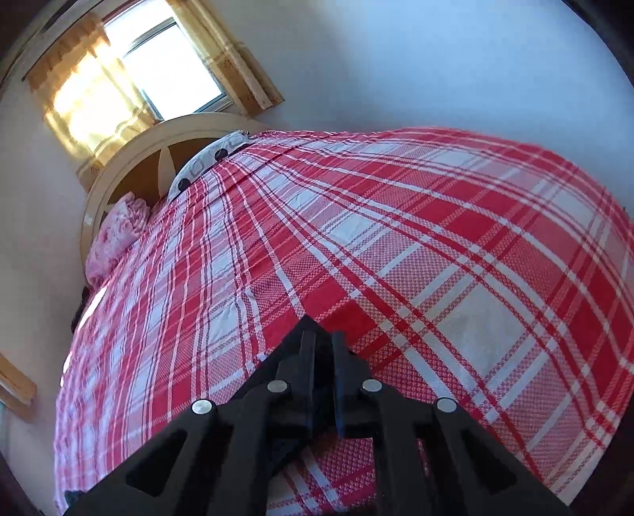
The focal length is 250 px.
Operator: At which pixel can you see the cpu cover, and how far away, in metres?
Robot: Can't see any cpu cover.
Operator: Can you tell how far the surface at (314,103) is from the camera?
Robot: 1.653 m.
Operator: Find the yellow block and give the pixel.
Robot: No yellow block visible.
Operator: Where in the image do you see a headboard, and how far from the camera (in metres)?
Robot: (140,169), 1.301 m
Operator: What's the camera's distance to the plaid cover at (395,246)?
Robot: 0.194 m.
